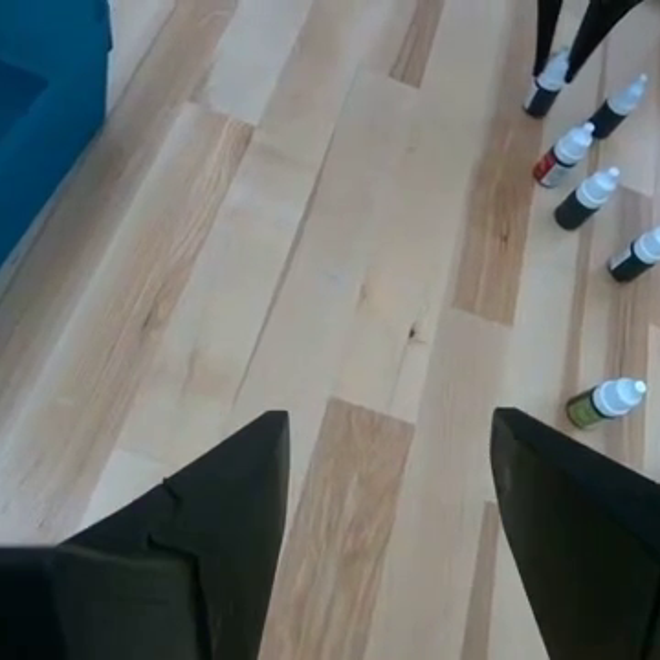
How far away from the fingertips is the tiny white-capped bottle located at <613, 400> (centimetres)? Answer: 22.5 cm.
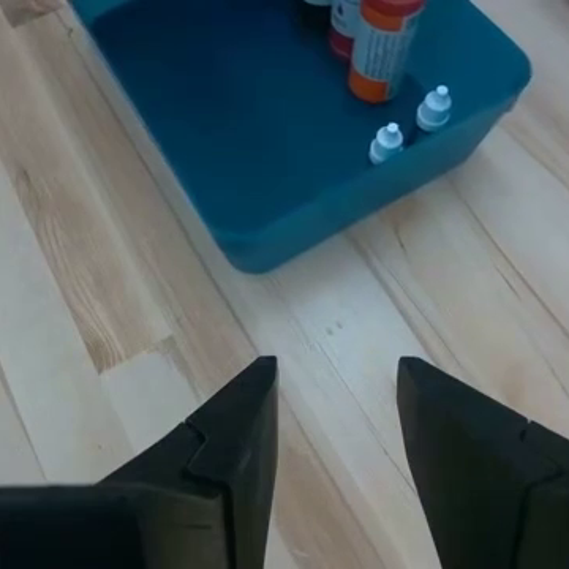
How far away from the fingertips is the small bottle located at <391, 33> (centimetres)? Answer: 23.7 cm.
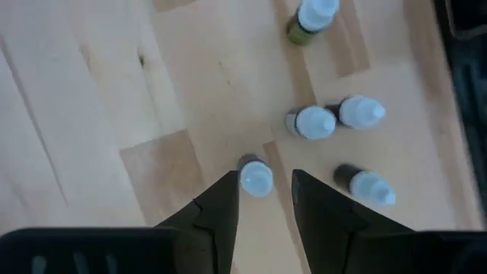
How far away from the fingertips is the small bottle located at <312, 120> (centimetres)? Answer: 4.1 cm.
